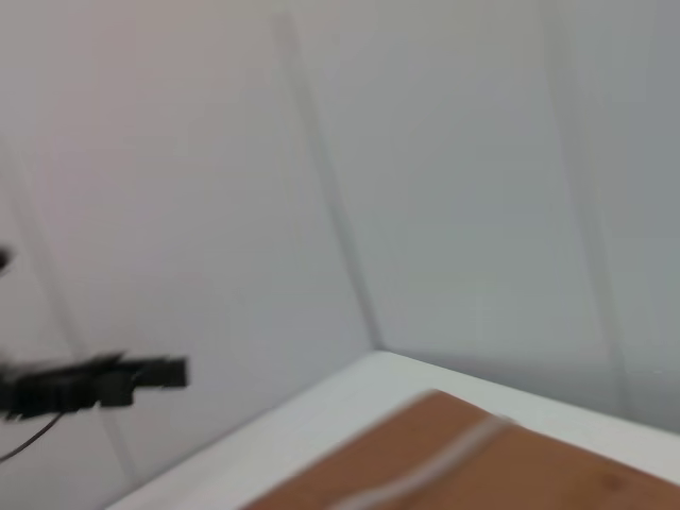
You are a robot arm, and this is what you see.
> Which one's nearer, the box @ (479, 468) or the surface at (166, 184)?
Looks like the box @ (479, 468).
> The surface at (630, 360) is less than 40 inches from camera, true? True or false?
True.
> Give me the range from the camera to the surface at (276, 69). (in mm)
The depth is 879 millimeters.
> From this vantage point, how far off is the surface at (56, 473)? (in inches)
About 29.2 inches from the camera.
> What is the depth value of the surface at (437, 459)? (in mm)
Close to 455 millimeters.
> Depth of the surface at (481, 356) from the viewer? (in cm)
That's 80.6 centimeters.
